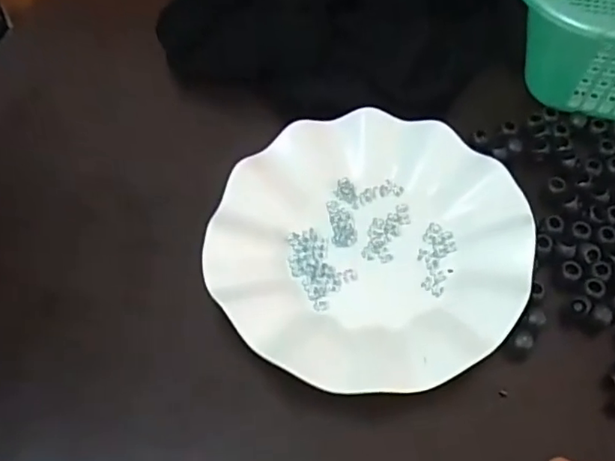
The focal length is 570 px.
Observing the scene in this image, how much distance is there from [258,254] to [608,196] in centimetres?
22.6

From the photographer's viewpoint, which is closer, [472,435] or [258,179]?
[472,435]

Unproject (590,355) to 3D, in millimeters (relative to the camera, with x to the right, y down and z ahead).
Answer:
(164, 72, 316)

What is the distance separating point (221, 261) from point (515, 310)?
6.63 inches

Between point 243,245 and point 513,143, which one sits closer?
point 243,245

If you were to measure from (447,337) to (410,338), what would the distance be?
20 mm

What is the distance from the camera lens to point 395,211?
14.31 inches

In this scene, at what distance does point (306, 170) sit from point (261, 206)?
0.039 meters

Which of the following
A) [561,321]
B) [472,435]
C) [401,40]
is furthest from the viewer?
[401,40]

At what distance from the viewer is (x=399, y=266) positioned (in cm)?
34.5

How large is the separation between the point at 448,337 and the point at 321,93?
0.642 ft

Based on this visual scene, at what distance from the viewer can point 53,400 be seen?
1.064ft

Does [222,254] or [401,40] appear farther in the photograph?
[401,40]

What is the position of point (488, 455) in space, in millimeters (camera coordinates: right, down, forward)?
(95, 119, 290)

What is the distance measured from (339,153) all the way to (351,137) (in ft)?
0.047

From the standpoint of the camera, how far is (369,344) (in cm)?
31.4

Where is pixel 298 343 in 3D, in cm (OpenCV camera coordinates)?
(-0.4, 6.2, 31.2)

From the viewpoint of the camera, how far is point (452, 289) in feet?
1.086

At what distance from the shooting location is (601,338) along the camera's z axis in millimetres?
319

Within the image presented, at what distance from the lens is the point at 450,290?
331 millimetres

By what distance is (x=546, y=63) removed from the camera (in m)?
0.390

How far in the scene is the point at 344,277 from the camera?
34.3 cm

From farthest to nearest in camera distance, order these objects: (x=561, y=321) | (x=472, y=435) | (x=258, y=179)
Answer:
(x=258, y=179) > (x=561, y=321) > (x=472, y=435)
